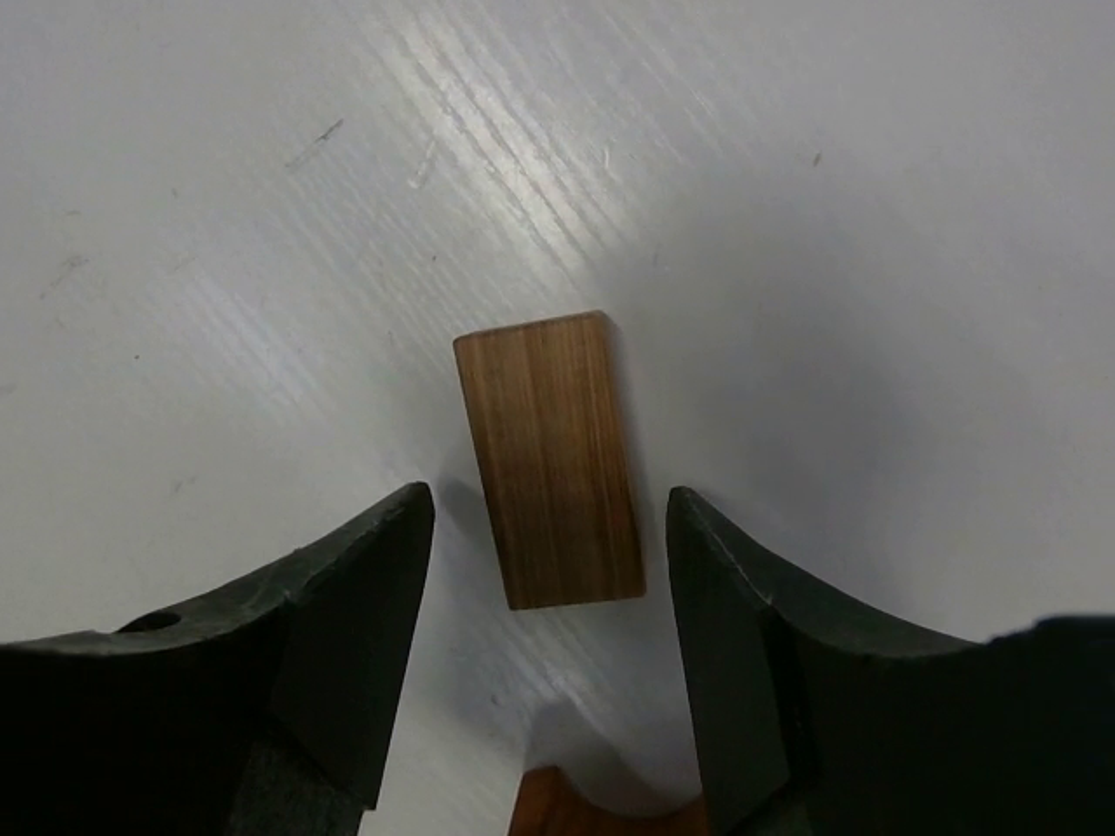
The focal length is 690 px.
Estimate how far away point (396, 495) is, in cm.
13.5
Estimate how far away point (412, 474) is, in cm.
15.6
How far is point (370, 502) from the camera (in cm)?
15.8
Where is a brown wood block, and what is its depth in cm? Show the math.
Position in the image: (549, 458)
Edge pixels: (530, 322), (581, 603)
Span in the image = sqrt((581 - 530)^2 + (603 - 322)^2) = 286 px
Actual span ≈ 5.9 cm
Distance from the camera = focal length * actual span / span in the image = 690 * 5.9 / 286 = 14.2 cm
